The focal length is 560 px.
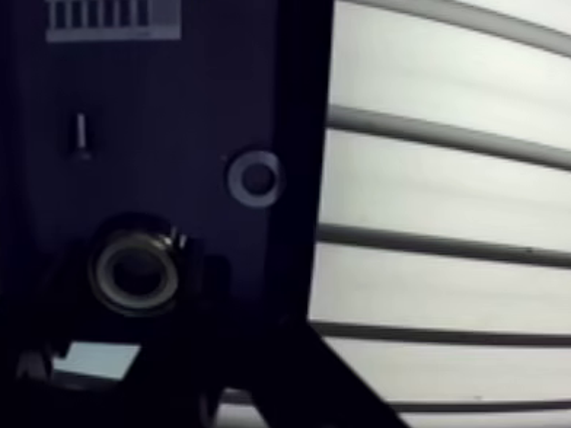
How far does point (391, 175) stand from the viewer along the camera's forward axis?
228 millimetres

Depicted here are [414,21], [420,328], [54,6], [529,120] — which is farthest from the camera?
[420,328]

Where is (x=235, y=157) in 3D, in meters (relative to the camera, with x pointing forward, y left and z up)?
(0.210, 0.019, 0.021)

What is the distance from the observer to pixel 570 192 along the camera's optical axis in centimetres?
23.9

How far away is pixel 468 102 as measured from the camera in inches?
8.50

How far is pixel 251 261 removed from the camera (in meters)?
0.231

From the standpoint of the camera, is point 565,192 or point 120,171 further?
point 565,192

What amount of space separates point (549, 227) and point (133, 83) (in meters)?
0.197

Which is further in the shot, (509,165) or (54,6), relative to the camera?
(509,165)

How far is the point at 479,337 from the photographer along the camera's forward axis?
276 millimetres

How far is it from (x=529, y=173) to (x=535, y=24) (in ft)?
0.219

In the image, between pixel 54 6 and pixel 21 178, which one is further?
pixel 21 178

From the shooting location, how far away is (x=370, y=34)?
20.2 centimetres

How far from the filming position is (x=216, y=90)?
199 mm

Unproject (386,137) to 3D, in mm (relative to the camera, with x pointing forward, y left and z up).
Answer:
(221, -41, 31)

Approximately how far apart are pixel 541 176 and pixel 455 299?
0.233 ft

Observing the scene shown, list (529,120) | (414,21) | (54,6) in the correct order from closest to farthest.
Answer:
(54,6) → (414,21) → (529,120)

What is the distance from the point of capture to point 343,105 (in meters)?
0.213

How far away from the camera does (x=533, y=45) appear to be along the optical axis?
8.30 inches

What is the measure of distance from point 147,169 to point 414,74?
0.110 meters

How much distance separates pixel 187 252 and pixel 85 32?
88mm

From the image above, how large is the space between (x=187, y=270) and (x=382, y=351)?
13.9cm

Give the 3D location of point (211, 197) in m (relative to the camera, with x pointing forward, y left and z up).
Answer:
(0.217, 0.029, 0.007)
